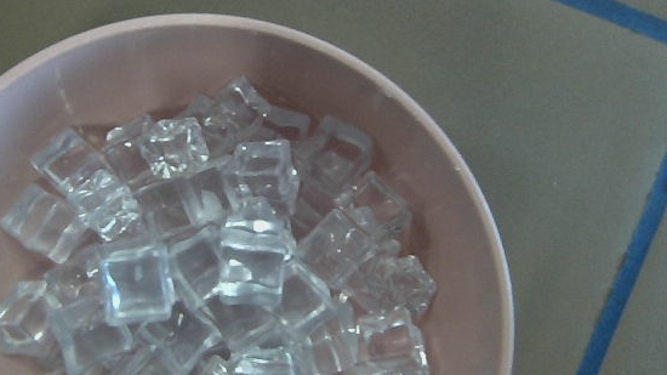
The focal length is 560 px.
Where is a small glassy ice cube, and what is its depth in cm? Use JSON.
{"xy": [43, 221], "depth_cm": 22.3}
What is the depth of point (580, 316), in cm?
27.8
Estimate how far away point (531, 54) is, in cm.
26.9
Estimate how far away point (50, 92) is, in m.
0.190
